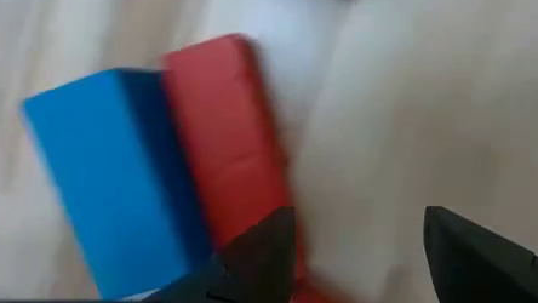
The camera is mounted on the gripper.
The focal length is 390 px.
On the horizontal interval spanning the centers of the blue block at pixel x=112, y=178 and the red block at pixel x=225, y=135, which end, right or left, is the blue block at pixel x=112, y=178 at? left
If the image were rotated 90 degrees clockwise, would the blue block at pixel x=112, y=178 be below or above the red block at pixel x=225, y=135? above
